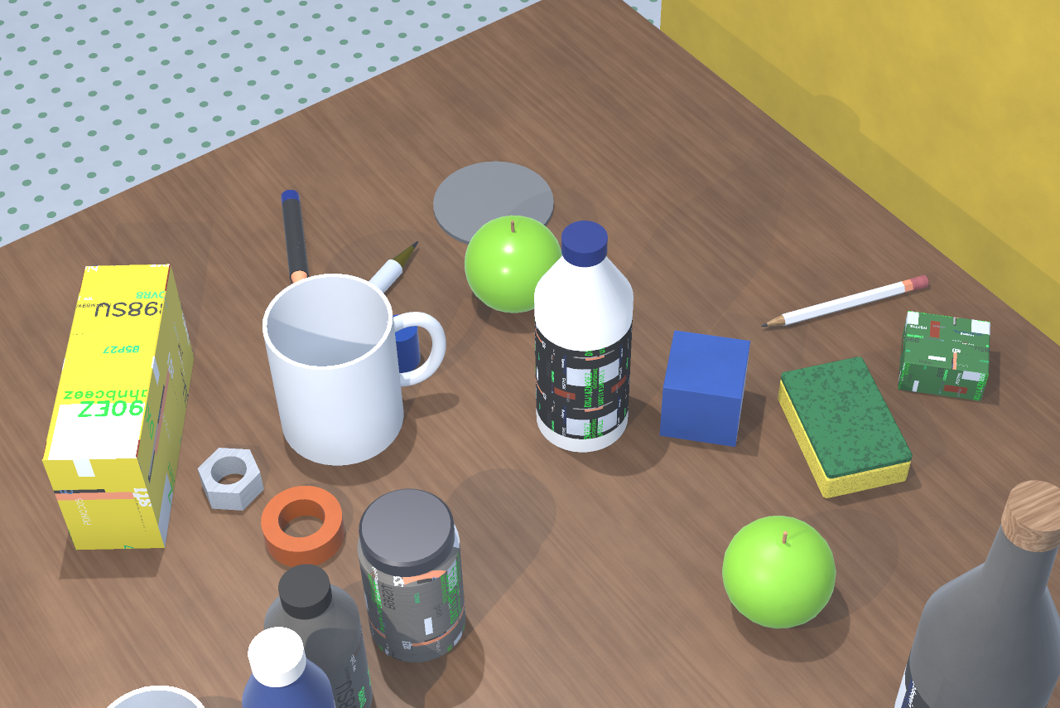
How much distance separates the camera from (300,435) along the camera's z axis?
3.875 feet

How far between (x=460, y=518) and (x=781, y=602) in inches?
9.31

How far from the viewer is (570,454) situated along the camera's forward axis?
3.931ft

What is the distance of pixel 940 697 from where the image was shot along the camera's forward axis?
87.9cm

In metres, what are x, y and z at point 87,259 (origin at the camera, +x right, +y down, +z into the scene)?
(-0.354, -0.075, 1.335)

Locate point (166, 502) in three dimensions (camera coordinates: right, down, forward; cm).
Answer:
(-25.2, 10.3, 115.8)

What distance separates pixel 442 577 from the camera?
1022 millimetres

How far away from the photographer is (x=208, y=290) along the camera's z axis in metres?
1.311

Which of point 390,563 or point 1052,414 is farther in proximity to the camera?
point 1052,414

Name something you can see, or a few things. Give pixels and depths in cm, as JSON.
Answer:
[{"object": "marker", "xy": [294, 235], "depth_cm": 132.8}, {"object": "box", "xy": [121, 408], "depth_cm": 110.0}]

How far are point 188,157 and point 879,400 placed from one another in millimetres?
1787

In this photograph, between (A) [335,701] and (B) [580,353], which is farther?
(B) [580,353]

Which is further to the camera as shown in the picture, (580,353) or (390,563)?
(580,353)

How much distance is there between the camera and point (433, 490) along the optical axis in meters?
1.179

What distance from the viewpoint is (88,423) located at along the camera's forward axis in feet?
3.583

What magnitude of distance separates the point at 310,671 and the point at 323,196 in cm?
55.0

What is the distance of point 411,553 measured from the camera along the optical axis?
100.7 cm

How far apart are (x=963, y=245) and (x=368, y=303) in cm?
56.7
